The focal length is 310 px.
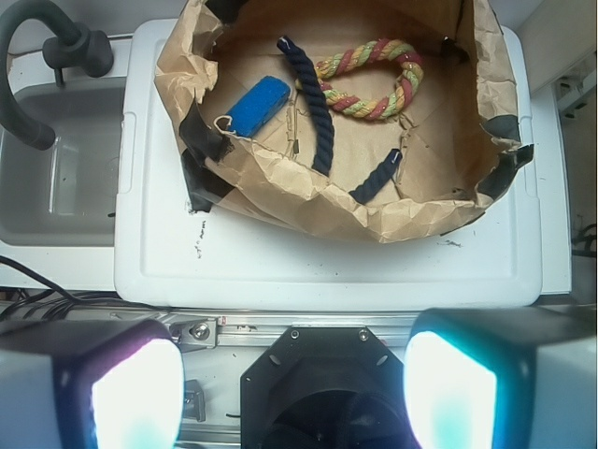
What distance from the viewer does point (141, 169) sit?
31.6 centimetres

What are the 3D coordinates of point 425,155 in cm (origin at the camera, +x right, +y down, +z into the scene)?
(13.5, -7.0, 29.0)

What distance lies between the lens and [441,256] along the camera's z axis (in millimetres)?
306

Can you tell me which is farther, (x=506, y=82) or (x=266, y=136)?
(x=266, y=136)

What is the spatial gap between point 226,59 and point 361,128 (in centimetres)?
15.0

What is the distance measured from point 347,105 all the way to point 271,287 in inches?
7.49

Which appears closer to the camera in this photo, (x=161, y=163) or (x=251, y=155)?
(x=251, y=155)

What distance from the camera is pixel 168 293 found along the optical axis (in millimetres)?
307

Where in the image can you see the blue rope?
[317, 116]

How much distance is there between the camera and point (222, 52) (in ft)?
0.988

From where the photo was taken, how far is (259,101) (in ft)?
0.918

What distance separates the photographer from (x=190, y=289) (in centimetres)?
30.8

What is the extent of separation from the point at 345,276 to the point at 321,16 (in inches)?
10.10

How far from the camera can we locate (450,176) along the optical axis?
0.287 metres

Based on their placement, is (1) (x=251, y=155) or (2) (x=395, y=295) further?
(2) (x=395, y=295)

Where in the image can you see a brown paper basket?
[281,192]

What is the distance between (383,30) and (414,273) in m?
0.241

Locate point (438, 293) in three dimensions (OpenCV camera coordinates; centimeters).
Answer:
(15.5, 6.4, 30.3)

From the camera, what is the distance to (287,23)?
296mm
